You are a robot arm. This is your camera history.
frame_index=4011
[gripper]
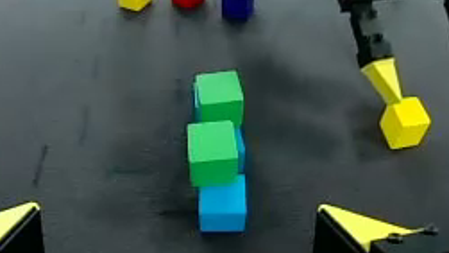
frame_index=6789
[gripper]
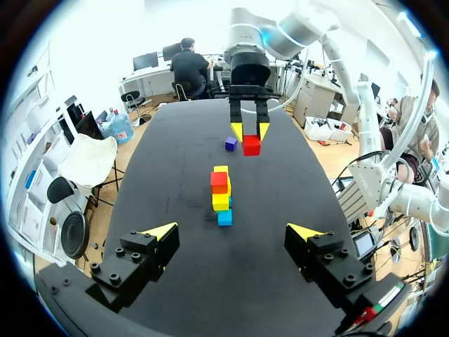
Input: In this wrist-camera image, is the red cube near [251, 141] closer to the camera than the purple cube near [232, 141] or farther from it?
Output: closer
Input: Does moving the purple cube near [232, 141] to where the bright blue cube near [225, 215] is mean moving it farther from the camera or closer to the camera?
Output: closer
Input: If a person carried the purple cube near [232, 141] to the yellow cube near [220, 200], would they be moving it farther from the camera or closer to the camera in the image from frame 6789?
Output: closer
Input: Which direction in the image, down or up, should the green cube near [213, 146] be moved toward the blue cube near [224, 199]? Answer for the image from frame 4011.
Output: down
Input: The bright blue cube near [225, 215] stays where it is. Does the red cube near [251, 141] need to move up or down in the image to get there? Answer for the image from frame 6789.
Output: down
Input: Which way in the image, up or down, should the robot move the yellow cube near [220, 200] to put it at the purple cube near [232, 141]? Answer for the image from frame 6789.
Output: up
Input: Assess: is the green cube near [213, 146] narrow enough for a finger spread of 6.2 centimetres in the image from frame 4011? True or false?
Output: True
